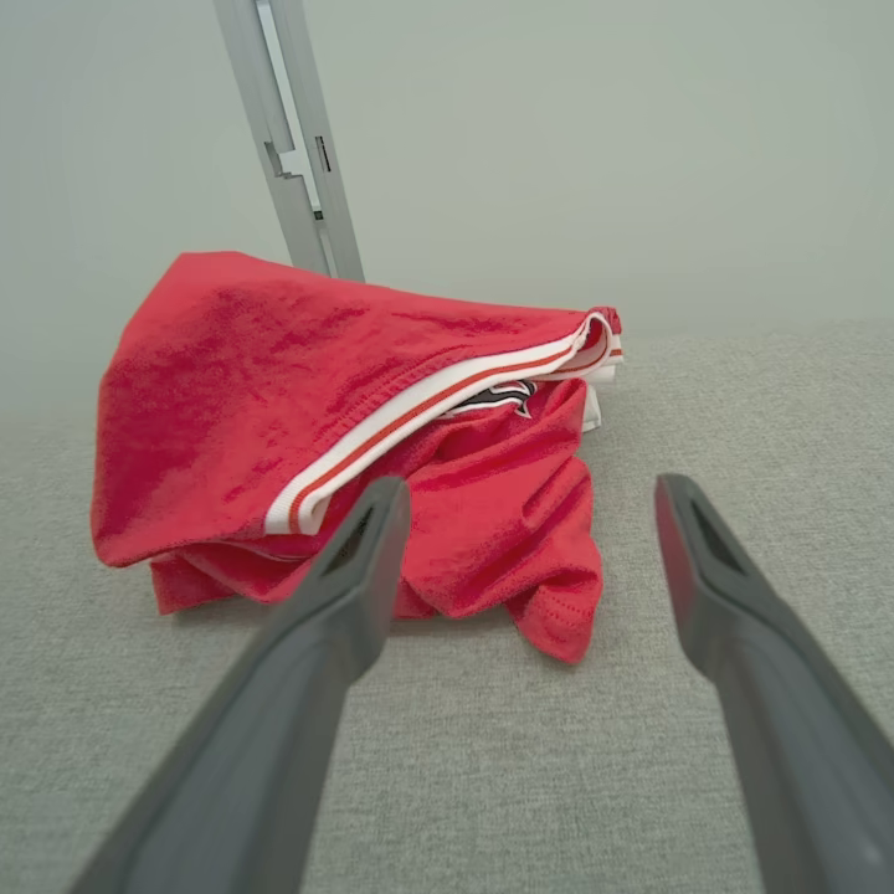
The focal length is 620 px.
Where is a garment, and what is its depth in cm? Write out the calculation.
Location: (275, 409)
Opposite edges: (97, 420), (591, 481)
Size in pixels = sqrt((591 - 97)**2 + (481 - 420)**2) = 498 px
Real size ~ 18.0 cm
Distance from the camera = focal length * real size / size in pixels = 620 * 18.0 / 498 = 22.4 cm
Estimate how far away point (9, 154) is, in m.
0.639
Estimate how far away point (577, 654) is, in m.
0.208
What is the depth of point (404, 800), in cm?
18.3
